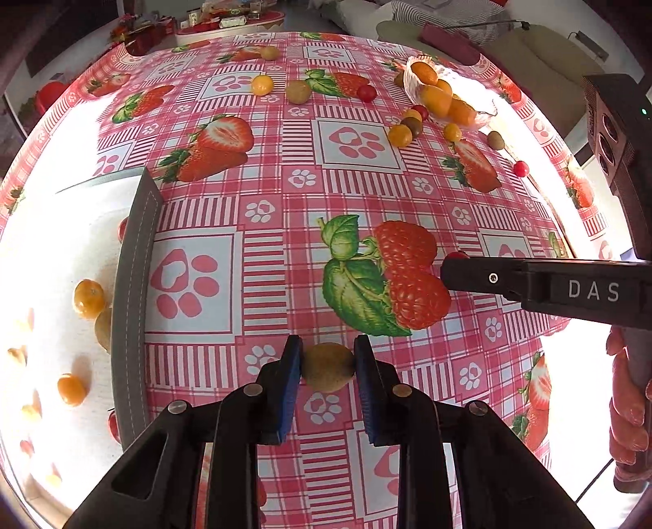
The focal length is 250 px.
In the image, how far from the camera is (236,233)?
150mm

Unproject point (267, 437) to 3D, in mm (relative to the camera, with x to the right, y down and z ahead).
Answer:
(-18, 47, 62)

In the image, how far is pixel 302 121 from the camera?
19.7 cm

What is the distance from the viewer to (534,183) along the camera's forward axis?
0.756 feet

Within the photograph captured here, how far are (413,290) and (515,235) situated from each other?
0.459 feet

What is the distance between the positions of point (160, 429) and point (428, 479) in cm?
7.4

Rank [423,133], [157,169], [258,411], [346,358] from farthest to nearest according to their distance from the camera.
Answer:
[423,133]
[157,169]
[346,358]
[258,411]

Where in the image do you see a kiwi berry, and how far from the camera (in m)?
(327, 366), 0.107 m

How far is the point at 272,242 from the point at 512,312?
0.617 feet

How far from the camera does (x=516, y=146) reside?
258 millimetres

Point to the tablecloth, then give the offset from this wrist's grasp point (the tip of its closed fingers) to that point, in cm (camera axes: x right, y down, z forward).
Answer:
(285, 187), offset (-3.0, -9.8, 3.6)

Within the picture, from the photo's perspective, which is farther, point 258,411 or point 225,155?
point 225,155

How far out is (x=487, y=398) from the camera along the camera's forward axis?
134 millimetres

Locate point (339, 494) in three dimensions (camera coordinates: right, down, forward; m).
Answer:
(0.006, 0.124, 0.104)

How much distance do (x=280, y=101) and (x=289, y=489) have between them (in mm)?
318

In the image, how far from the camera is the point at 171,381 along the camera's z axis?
0.113 metres

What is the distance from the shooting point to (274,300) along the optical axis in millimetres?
139

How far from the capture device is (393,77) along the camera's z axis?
0.269 m

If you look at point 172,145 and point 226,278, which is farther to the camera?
point 172,145
